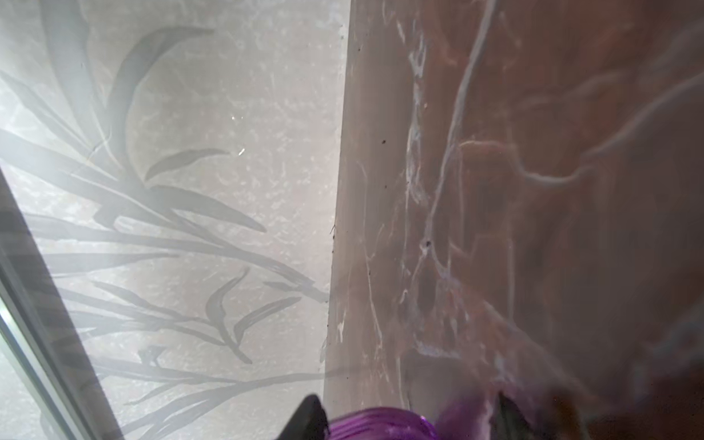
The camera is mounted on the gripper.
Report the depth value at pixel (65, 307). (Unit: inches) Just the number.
22.6

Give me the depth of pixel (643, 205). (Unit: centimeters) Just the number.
5.8

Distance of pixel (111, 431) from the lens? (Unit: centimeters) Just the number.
76.3

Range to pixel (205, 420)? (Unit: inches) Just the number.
31.2

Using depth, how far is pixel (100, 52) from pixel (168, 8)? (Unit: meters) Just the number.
0.077

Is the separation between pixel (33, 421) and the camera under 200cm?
Yes.

